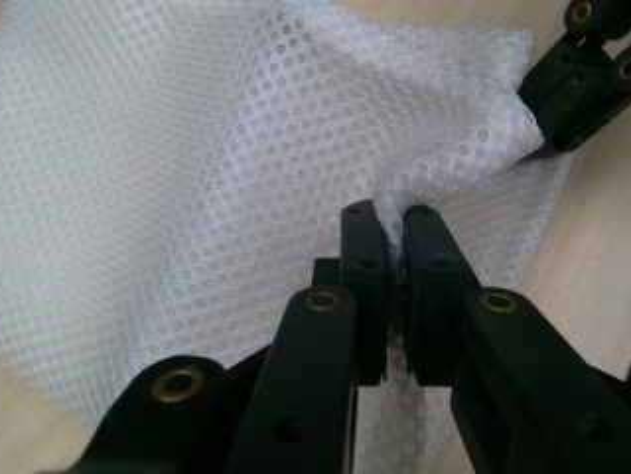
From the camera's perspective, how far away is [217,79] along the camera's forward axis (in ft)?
0.521

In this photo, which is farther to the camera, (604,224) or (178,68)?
(178,68)

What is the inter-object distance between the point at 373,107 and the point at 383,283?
6.5cm

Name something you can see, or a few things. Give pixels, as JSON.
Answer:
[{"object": "mesh cloth", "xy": [186, 168]}]

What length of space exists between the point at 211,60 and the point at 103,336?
0.347 feet

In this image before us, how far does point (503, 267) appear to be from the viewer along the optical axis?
0.132 metres

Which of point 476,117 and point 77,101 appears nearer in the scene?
point 476,117

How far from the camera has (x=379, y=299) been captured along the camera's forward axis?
81 mm

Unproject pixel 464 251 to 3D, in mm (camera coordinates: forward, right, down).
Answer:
(131, 47, 5)

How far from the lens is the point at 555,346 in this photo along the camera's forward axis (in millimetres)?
59

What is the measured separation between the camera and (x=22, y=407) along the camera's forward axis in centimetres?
15.8

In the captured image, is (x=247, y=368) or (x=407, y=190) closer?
(x=247, y=368)

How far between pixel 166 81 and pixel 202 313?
0.314 ft

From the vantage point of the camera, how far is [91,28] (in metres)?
0.183

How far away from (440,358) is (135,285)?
11.2 cm

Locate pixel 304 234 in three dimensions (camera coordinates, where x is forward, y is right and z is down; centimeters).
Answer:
(13.8, -0.3, -0.1)

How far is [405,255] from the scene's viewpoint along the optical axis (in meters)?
0.095

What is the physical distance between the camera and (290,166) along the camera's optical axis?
139 millimetres
